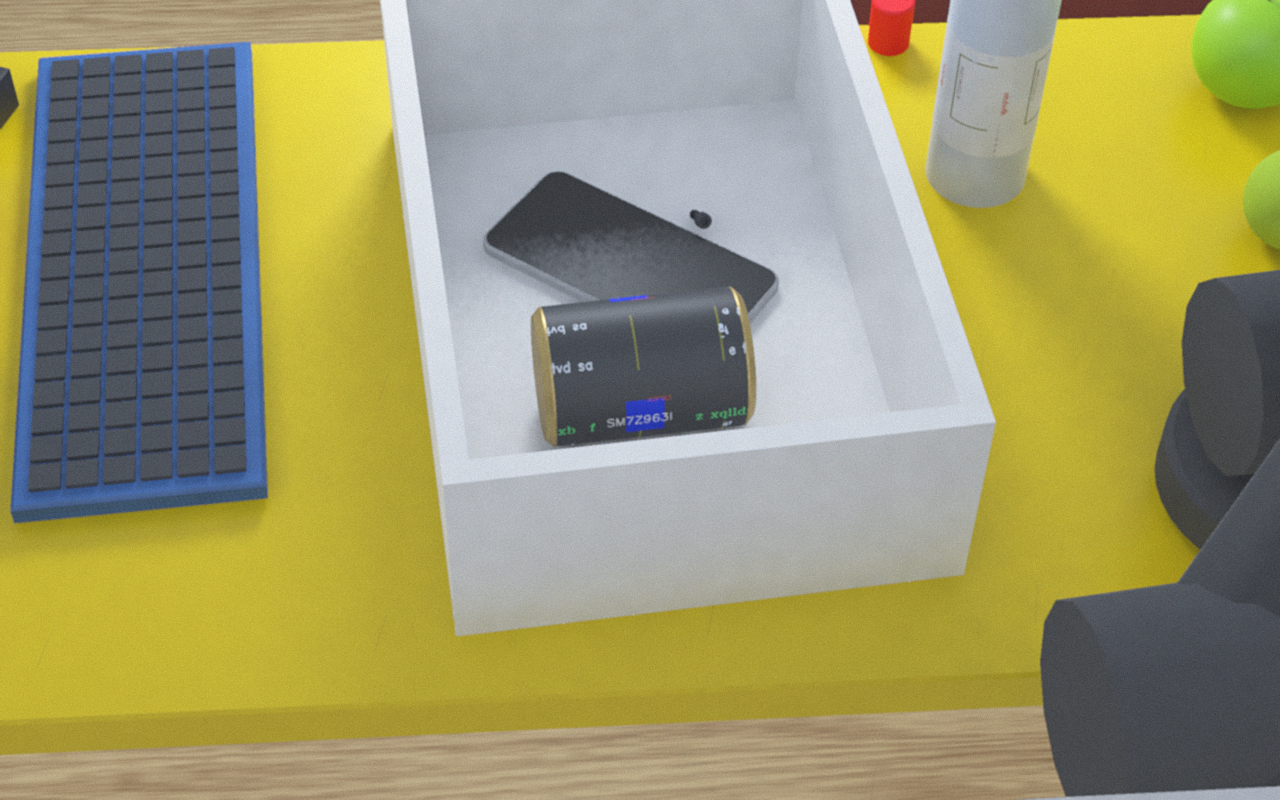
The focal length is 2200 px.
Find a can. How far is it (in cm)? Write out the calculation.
Location: (643, 366)
Opposite edges: (534, 378), (753, 353)
Size in the image = sqrt((753 - 534)^2 + (378 - 353)^2) = 220 px
Physical size ≈ 11.3 cm
Depth = focal length * physical size / size in the image = 2200 * 11.3 / 220 = 113.0 cm
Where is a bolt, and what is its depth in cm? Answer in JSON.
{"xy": [700, 219], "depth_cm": 126.2}
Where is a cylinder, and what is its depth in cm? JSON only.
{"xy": [890, 26], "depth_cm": 136.8}
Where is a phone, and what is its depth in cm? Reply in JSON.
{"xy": [615, 248], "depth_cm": 125.7}
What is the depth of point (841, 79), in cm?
121.7
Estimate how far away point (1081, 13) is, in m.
2.64
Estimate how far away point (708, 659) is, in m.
1.09
